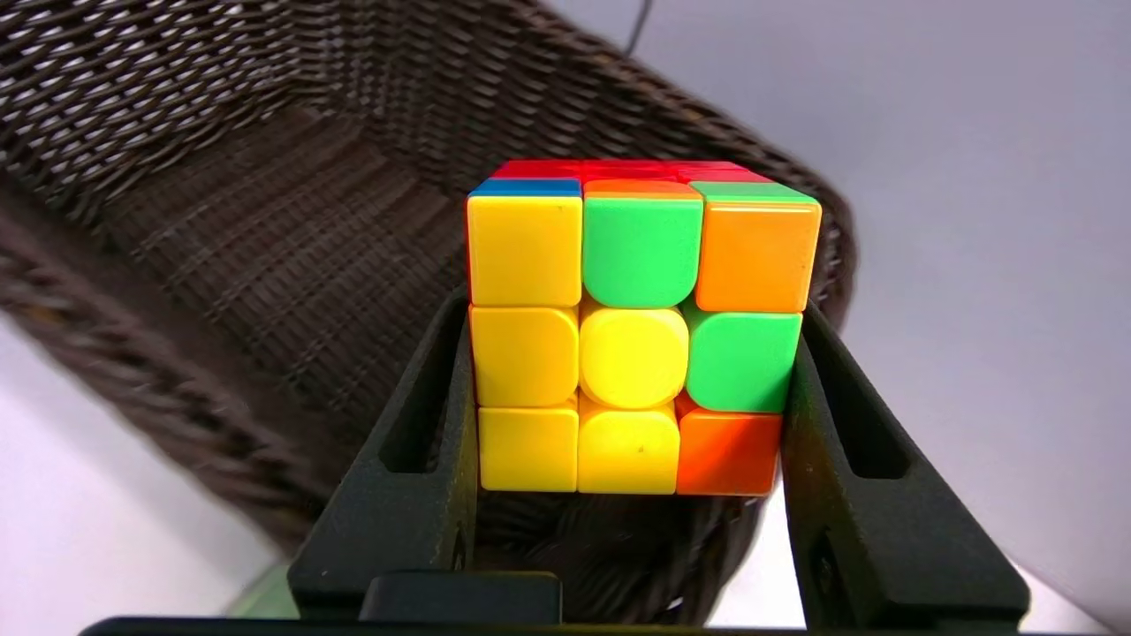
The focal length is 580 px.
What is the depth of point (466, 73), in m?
0.250
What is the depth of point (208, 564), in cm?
18.5
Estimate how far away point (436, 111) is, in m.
0.269
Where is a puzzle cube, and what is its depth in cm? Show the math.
Position in the image: (633, 338)
Endpoints: (579, 352), (687, 358)
Span in pixels = √((687 − 579)² + (358 − 352)²) = 108 px
Real span ≈ 2.0 cm
Depth = focal length × real span / span in pixels = 580 × 2.0 / 108 = 10.7 cm
